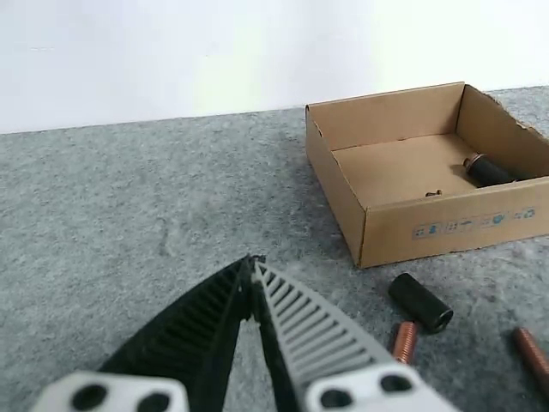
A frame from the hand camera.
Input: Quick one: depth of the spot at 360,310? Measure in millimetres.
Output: About 233 millimetres.
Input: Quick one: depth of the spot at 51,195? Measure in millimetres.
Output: About 347 millimetres.
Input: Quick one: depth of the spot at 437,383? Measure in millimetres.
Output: About 197 millimetres.
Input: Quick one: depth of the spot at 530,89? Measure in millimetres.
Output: About 430 millimetres.
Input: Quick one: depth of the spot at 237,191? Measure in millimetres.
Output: About 331 millimetres.
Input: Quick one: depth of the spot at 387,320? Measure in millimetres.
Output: About 226 millimetres.
